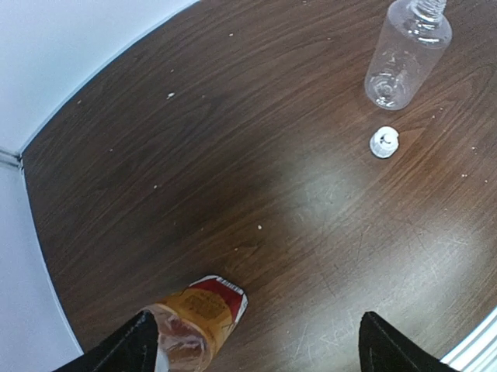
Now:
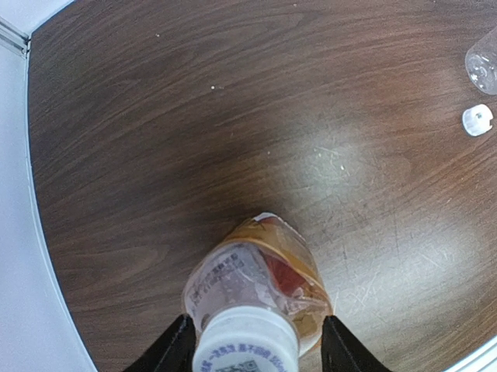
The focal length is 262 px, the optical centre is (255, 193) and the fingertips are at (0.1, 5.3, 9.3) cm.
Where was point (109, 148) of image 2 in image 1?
[97, 244]
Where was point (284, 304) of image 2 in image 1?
[169, 342]
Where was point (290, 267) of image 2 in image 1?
[180, 322]
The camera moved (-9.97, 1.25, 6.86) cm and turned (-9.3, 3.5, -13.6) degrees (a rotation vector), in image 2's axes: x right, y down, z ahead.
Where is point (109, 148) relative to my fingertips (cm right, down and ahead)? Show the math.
Match in image 1: (97, 244)
Lens distortion: too large to triangulate
Depth ≈ 26.0 cm
Right of the camera ≈ -16.3 cm
Down from the camera ≈ -5.1 cm
Offset = (right, down, depth) − fingertips = (-16.3, -5.1, 26.0) − (0.1, 5.3, 9.3) = (-16.4, -10.4, 16.7) cm
Between the fingers? no
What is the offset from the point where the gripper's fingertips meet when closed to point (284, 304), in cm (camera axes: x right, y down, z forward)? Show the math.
Match in image 1: (169, 342)
Lens distortion: too large to triangulate
Depth ≈ 9.3 cm
Right of the camera ≈ 1.1 cm
Down from the camera ≈ 4.2 cm
Offset = (right, down, depth) − fingertips = (1.1, 4.2, 9.3) − (0.1, 5.3, 9.3) = (1.0, -1.1, 0.0) cm
Between the fingers? yes
